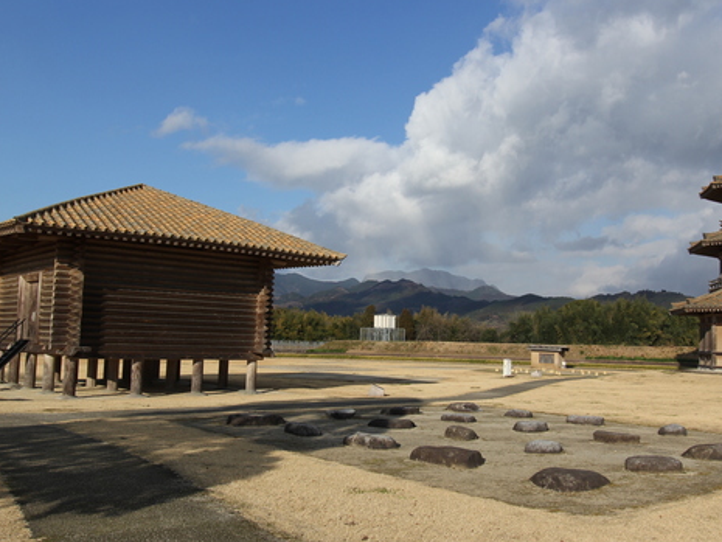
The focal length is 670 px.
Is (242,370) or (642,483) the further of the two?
(242,370)

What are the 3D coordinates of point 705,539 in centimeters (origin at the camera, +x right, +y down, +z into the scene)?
(308, 241, 577)

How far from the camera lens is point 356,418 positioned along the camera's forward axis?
15771 mm

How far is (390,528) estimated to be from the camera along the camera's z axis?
248 inches

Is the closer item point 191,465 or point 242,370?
point 191,465

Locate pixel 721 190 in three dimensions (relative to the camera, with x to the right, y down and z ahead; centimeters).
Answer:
(2387, -535, 4276)

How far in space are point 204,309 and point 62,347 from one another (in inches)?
161

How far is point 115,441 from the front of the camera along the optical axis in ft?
36.1

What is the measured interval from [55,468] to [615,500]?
6.87 metres

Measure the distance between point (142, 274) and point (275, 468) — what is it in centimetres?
1299

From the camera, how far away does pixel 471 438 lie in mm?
12317

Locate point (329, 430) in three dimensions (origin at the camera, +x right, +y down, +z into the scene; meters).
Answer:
(-0.60, 3.17, 13.35)

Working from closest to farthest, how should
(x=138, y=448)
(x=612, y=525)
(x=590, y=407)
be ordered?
(x=612, y=525), (x=138, y=448), (x=590, y=407)

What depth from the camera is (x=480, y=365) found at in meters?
48.8

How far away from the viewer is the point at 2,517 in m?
6.40

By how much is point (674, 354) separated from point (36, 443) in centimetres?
5473

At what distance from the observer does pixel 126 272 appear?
20.4 metres

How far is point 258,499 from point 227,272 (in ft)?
49.6

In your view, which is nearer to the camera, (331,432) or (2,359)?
(331,432)

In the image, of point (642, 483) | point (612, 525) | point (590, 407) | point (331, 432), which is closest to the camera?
point (612, 525)

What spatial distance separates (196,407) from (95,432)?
559 centimetres

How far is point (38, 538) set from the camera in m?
5.87

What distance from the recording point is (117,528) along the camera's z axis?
621 centimetres
